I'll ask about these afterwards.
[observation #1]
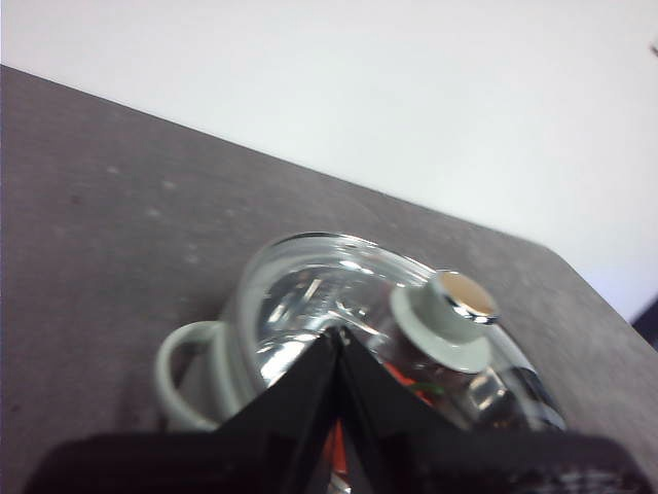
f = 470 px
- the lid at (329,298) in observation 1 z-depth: 37 cm.
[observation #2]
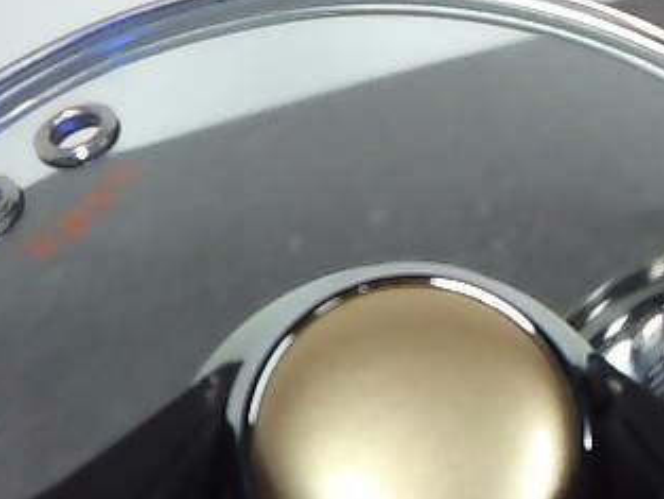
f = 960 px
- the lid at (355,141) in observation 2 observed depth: 81 cm.
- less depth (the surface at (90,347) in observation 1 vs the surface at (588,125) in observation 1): The surface at (90,347) in observation 1.
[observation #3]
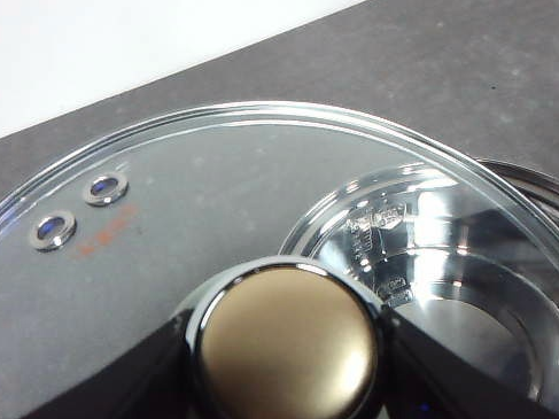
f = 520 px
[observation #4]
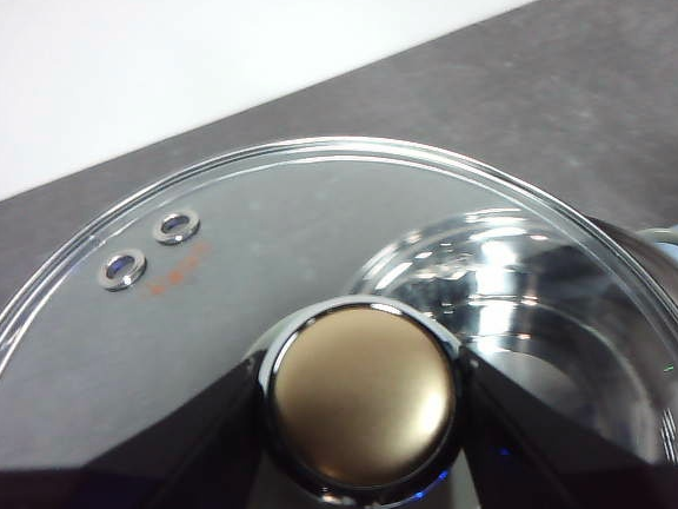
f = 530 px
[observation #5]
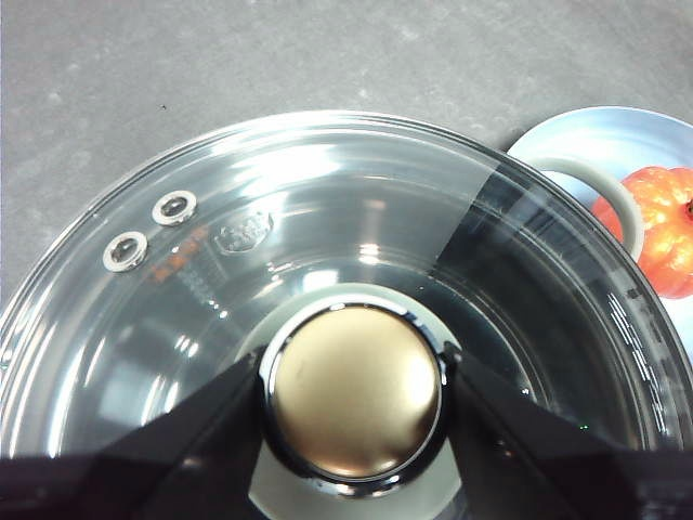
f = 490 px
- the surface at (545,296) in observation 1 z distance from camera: 89 cm.
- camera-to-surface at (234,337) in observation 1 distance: 25 cm.
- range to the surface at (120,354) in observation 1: 37 cm.
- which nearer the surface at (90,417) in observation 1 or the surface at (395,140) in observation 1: The surface at (90,417) in observation 1.
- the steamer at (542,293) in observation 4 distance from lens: 18 cm.
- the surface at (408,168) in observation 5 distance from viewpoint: 19 cm.
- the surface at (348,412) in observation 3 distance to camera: 10 cm.
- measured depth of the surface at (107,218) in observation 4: 19 cm.
